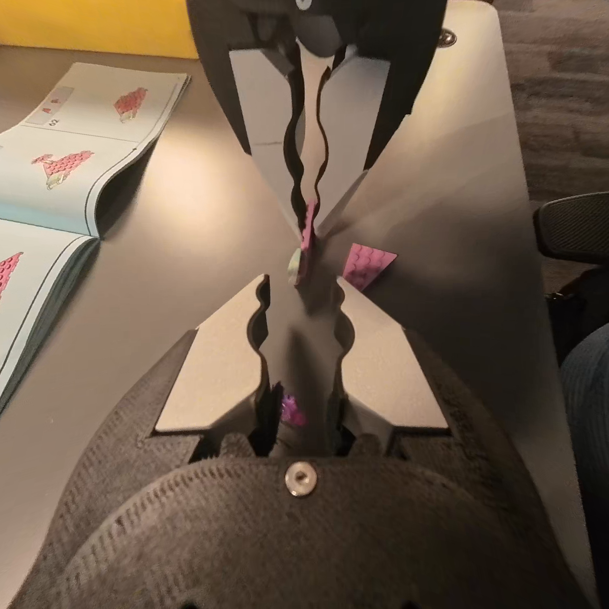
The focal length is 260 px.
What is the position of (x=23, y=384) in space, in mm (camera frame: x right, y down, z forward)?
(-169, 48, 154)

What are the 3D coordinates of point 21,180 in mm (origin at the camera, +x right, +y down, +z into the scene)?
(-206, -90, 186)

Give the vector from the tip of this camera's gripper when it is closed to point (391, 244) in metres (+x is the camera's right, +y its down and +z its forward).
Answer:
(0.062, -0.028, 0.031)

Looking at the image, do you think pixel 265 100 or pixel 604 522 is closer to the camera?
pixel 265 100

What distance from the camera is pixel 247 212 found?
0.195 m

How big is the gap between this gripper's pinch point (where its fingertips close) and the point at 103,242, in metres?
0.155

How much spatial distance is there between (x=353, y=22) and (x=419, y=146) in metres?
0.155

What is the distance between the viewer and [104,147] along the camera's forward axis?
211 mm

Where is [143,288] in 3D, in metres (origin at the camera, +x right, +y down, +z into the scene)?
(-0.110, -0.011, 0.175)

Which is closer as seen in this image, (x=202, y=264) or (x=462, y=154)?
(x=202, y=264)

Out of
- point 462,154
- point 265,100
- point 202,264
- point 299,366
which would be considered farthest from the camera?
point 462,154

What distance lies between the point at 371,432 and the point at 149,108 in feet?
1.034

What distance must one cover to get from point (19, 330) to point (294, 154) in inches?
7.69

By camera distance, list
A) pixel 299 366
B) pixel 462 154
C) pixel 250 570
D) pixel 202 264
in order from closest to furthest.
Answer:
pixel 250 570, pixel 299 366, pixel 202 264, pixel 462 154

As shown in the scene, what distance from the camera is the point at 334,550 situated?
4.1 cm

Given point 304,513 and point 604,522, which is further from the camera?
point 604,522

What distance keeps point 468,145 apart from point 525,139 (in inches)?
53.23

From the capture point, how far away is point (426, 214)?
0.191 metres

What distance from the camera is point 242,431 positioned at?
0.069m

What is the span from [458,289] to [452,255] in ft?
0.086

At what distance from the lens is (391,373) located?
0.078 m

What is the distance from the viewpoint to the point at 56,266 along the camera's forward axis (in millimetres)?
167

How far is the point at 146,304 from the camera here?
170mm

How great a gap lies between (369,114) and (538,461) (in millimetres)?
192

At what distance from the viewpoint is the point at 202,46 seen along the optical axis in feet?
0.334

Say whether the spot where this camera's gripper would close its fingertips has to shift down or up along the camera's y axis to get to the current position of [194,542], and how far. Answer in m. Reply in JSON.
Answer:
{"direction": "down", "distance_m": 0.054}

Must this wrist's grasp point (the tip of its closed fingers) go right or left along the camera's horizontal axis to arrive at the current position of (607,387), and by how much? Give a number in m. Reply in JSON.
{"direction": "right", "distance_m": 0.221}
